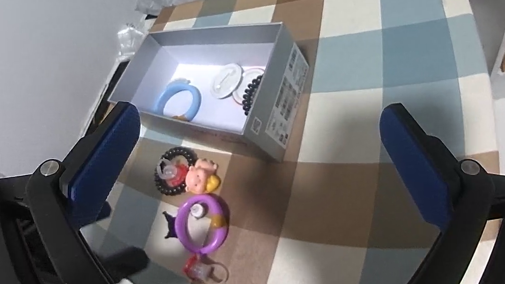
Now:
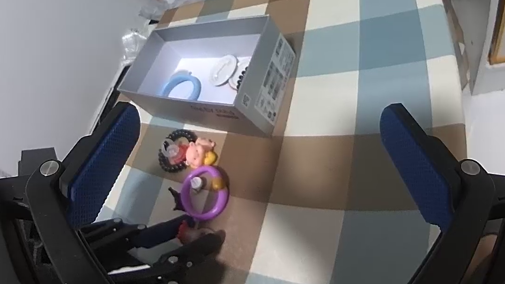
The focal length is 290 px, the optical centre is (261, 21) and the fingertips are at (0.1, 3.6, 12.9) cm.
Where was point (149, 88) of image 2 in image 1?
[143, 98]
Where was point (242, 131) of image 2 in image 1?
[249, 154]
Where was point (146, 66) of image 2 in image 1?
[140, 72]
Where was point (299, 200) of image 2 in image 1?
[315, 234]
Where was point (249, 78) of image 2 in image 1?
[260, 99]
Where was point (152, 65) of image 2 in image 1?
[147, 71]
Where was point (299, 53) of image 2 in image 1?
[313, 64]
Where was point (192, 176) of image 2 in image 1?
[192, 202]
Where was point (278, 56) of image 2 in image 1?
[291, 70]
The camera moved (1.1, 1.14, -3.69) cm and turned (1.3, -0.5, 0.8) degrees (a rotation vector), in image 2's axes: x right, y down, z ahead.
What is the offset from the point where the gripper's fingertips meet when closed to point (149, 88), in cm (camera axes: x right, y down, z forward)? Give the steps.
Match in image 1: (143, 98)
Lens distortion: too large to triangulate
Depth by eye ≈ 33.1 cm
Right of the camera ≈ -13.8 cm
Down from the camera ≈ 8.3 cm
Offset = (right, down, depth) - fingertips = (-13.8, 8.3, 33.1) - (0.1, 3.6, 12.9) = (-13.9, 4.7, 20.2) cm
Would the fingertips close on that exact spot? no
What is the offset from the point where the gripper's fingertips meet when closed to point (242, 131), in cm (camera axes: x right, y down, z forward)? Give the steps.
Match in image 1: (249, 154)
Lens distortion: too large to triangulate
Depth by eye ≈ 24.6 cm
Right of the camera ≈ -1.7 cm
Down from the camera ≈ 9.9 cm
Offset = (right, down, depth) - fingertips = (-1.7, 9.9, 24.6) - (0.1, 3.6, 12.9) = (-1.8, 6.3, 11.7) cm
Would the fingertips close on that exact spot? no
